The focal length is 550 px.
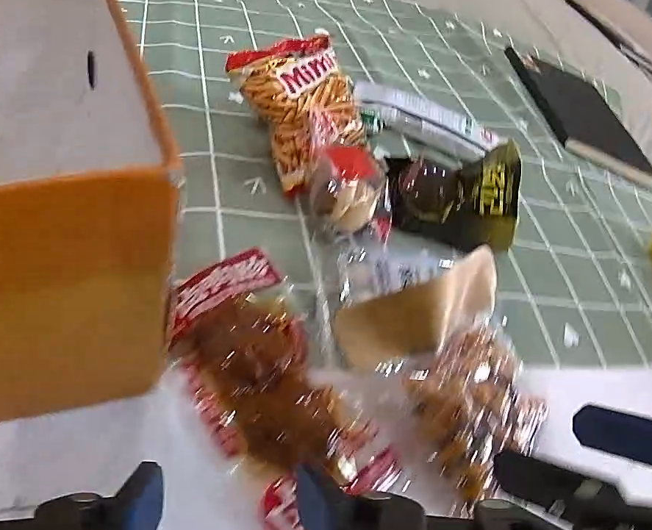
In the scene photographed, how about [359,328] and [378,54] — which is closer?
[359,328]

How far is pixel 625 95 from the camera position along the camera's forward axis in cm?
79.5

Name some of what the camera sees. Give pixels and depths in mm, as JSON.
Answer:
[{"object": "black notebook", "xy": [581, 110], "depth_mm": 570}, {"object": "orange snack bag", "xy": [301, 103], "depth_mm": 311}, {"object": "green grid mat", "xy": [375, 22], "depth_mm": 574}, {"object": "white packet", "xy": [426, 117], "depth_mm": 412}]

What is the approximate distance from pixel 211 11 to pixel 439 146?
0.255 m

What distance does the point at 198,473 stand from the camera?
0.198m

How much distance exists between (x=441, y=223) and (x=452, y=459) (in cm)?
15.4

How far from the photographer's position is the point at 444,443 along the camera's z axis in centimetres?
22.2

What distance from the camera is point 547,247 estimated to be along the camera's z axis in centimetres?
37.8

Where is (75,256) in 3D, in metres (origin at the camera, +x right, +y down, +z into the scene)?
(-0.067, -0.003, 0.138)

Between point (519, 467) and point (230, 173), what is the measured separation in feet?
0.751

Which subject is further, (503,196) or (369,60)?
(369,60)

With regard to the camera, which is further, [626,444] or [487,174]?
[487,174]

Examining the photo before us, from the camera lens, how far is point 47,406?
18.8cm

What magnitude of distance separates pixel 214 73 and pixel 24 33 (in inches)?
6.19

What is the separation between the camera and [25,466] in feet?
0.576

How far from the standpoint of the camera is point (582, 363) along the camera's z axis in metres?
0.312

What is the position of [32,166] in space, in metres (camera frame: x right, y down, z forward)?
(-0.162, -0.061, 0.276)

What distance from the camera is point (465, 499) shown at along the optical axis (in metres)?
0.213
